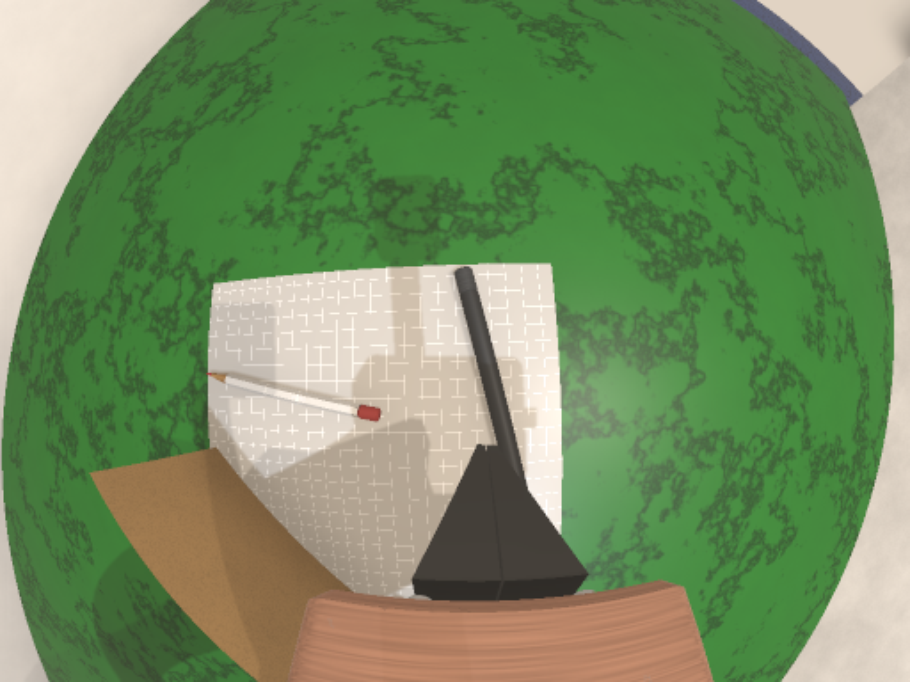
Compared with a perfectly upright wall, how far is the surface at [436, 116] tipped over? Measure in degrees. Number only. 90
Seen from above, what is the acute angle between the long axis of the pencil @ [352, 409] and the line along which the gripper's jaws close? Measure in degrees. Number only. 8
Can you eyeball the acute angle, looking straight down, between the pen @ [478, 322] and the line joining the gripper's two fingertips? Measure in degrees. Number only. 75
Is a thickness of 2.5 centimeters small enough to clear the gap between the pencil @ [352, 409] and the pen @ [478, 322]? yes
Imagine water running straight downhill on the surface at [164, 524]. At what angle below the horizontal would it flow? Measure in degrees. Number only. 90
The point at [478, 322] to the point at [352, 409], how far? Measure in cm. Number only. 8.0
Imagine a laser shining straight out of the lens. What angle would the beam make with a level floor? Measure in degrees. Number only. 83
